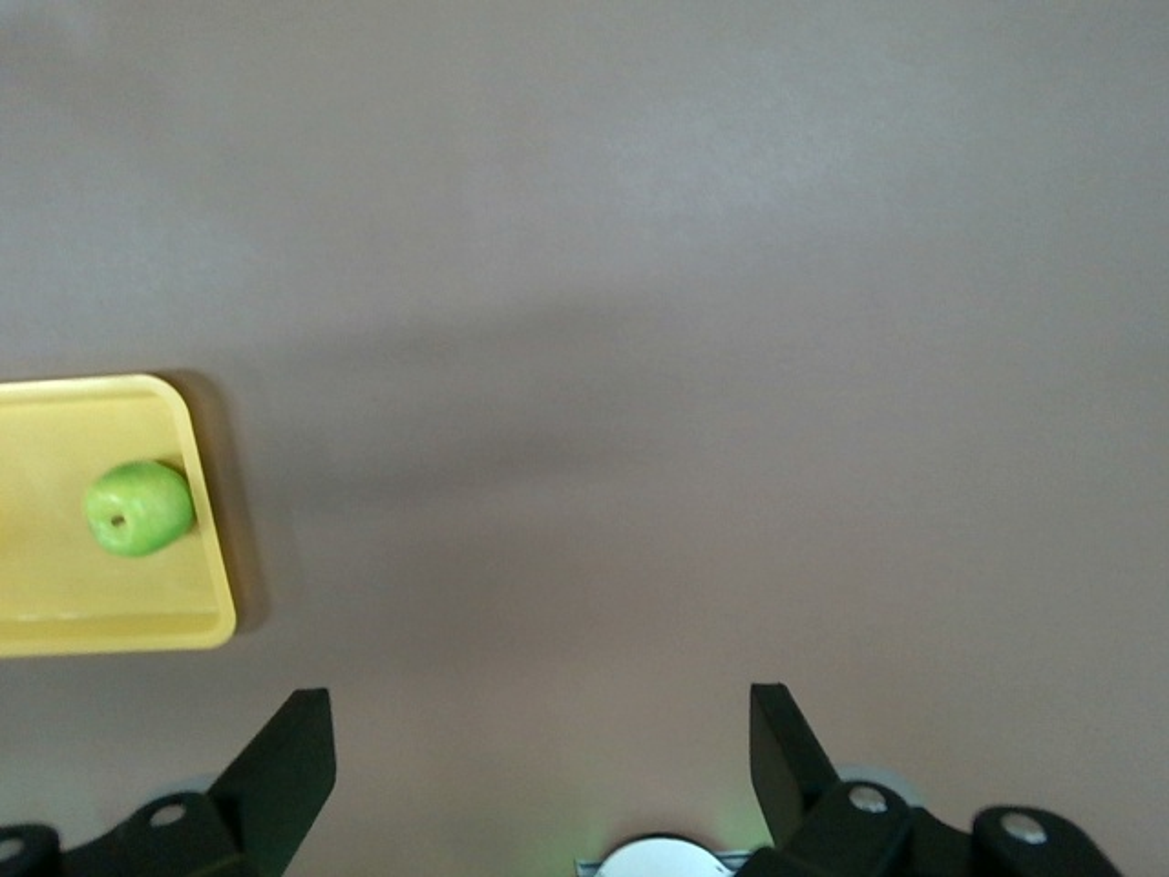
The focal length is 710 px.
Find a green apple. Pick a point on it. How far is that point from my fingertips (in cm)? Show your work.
Where the fingertips would meet: at (542, 698), depth ≈ 16.4 cm
Green apple: at (139, 510), depth ≈ 58.7 cm
Forward = object depth − fingertip depth = 58.7 − 16.4 = 42.3 cm
Right of the fingertips ≈ -36.5 cm
Down from the fingertips ≈ -0.2 cm
Distance = √(forward² + right² + down²) = √(42.3² + (-36.5)² + (-0.2)²) = 55.9 cm
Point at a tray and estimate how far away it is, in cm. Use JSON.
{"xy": [75, 598], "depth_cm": 69.3}
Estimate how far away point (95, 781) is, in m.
0.762
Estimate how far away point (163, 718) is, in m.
0.734
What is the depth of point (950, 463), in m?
0.612
